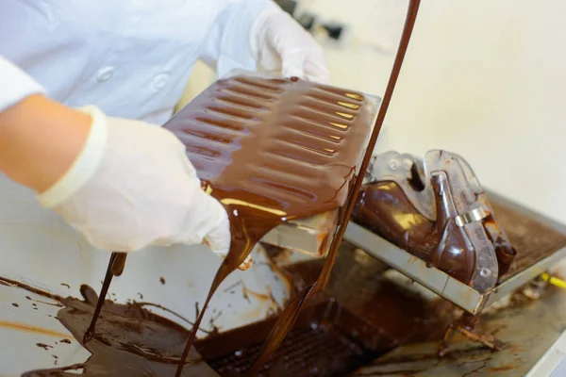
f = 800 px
Q1. need distance the chocolate drip at (106, 285) to the white latex glove at (137, 191)
I need it in inches.
A1. 9.0

Q2. Measure longest side of the chocolate drip at (106, 285). I need it in inches.
A2. 4.4

Q3. Let's figure out how wide the chocolate drip at (106, 285) is. I need it in inches.
A3. 0.3

